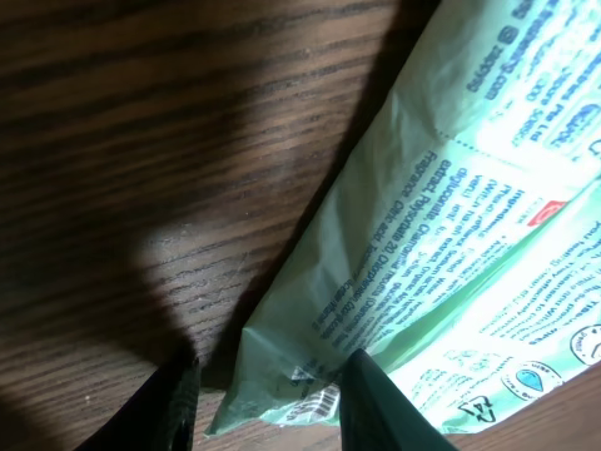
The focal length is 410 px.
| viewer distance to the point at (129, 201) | 0.067 m |
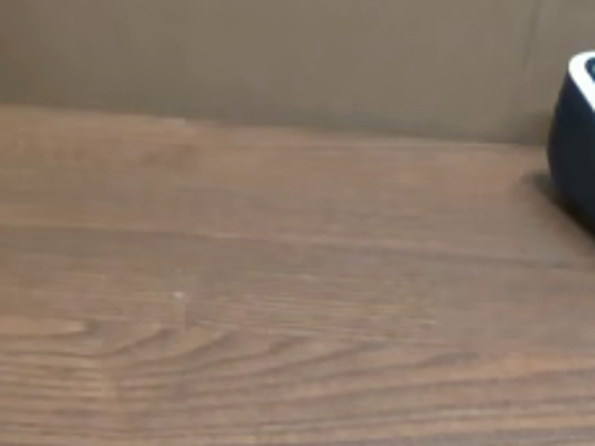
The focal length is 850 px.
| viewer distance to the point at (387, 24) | 0.597 m |
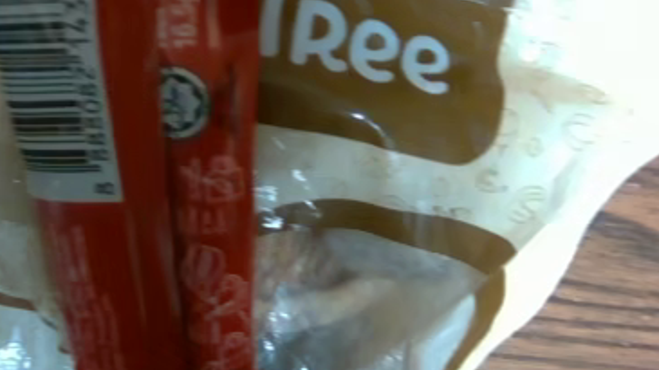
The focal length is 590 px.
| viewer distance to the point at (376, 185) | 0.105 m |
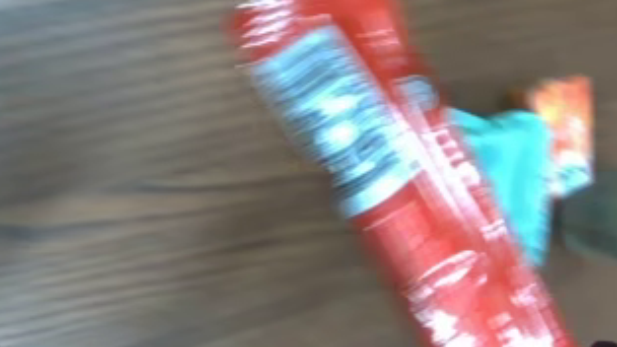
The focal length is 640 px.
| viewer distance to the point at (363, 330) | 0.372 m |
